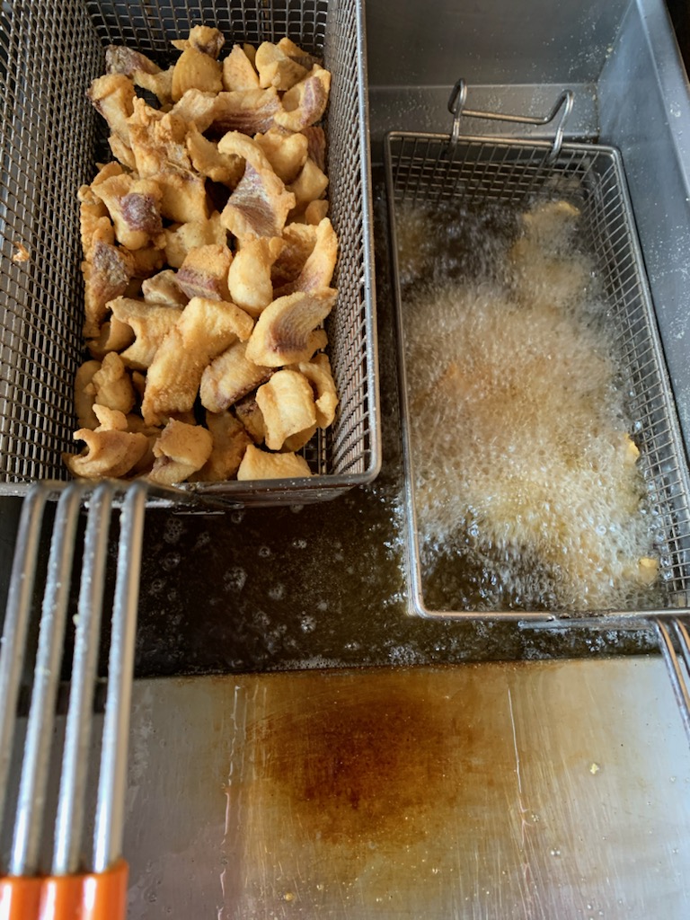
What distance separates the metal basket handle at (465, 112) from the camera?
[1] 24.9 inches [2] 15.9 inches
1

Which would the camera see as farther away: the surface at (9, 258) or the surface at (667, 75)?
[1] the surface at (9, 258) [2] the surface at (667, 75)
2

How far away from the viewer does the fried fish piece at (190, 356) sit?
[1] 34.2 inches [2] 55.2 inches [3] 21.2 inches [4] 13.1 inches
3

Depth estimate for the surface at (198, 673), please.
[1] 10.2 inches [2] 22.3 inches
2

Along the viewing direction, how far away is the surface at (89, 46)?
[1] 24.0 inches [2] 9.0 inches [3] 39.2 inches [4] 14.7 inches
1

